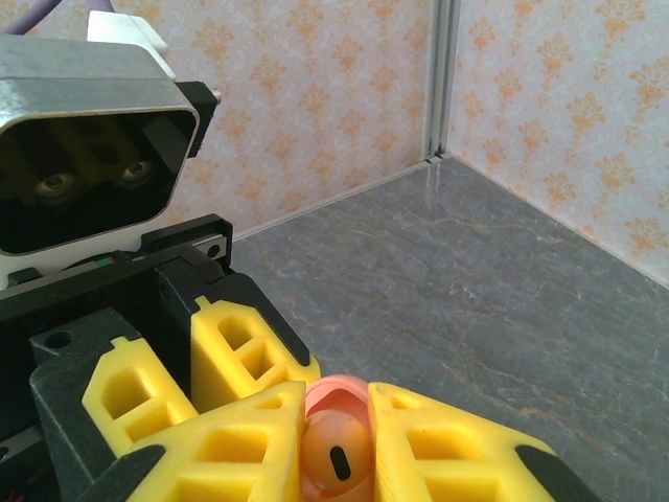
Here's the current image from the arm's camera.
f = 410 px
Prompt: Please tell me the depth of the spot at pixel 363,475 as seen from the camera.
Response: About 0.081 metres

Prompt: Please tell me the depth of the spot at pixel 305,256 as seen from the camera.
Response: About 0.634 metres

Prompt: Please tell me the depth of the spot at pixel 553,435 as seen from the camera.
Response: About 0.405 metres

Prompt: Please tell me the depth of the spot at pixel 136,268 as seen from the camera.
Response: About 0.126 metres

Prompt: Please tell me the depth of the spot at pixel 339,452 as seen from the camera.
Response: About 0.080 metres

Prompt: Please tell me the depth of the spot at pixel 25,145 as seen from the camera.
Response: About 0.073 metres

